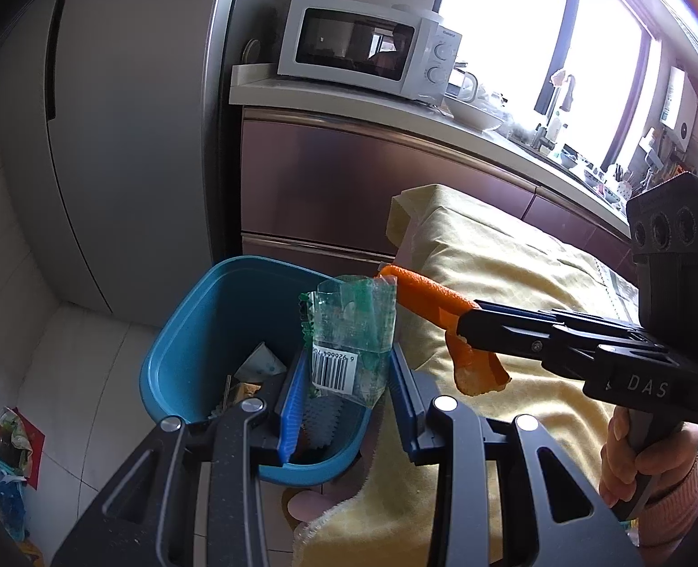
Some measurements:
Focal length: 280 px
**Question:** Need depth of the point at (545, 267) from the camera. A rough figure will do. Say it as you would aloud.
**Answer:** three hundred seventeen millimetres

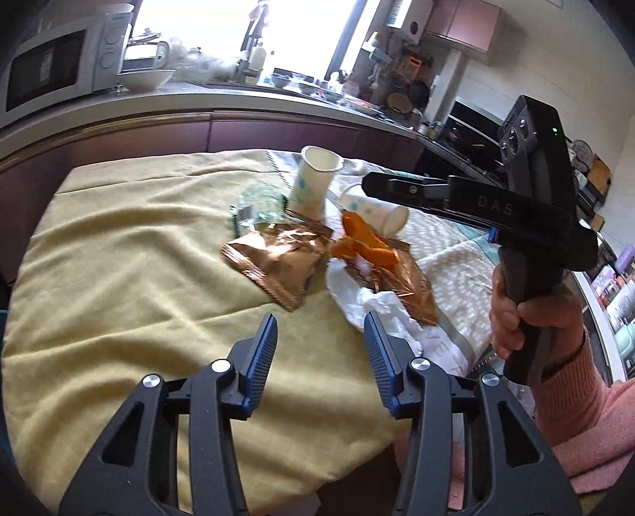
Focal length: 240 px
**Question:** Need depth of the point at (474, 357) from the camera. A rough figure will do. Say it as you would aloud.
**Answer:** two hundred thirteen millimetres

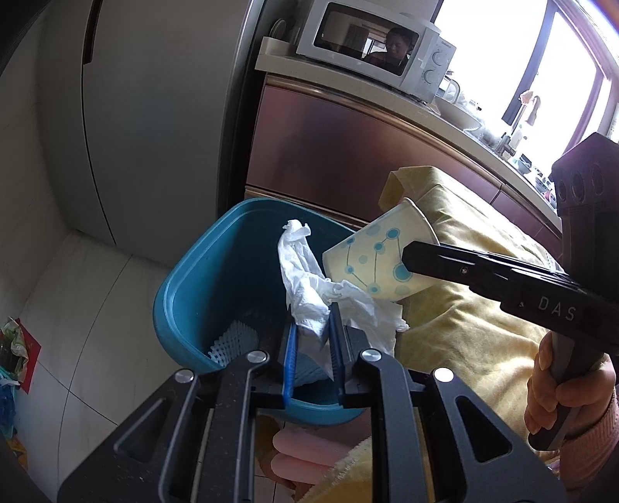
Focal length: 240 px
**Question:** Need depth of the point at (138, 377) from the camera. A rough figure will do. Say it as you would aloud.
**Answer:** five hundred fifty-nine millimetres

